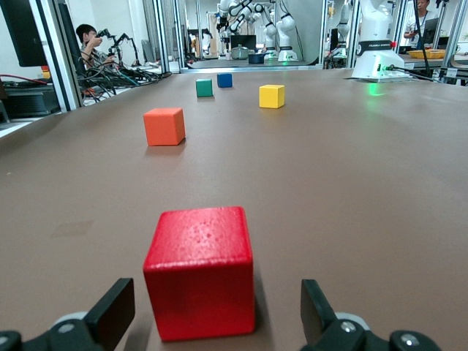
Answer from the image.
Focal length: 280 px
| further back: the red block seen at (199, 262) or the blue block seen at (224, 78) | the blue block |
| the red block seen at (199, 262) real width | 5cm |
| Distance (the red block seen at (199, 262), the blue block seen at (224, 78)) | 107cm |
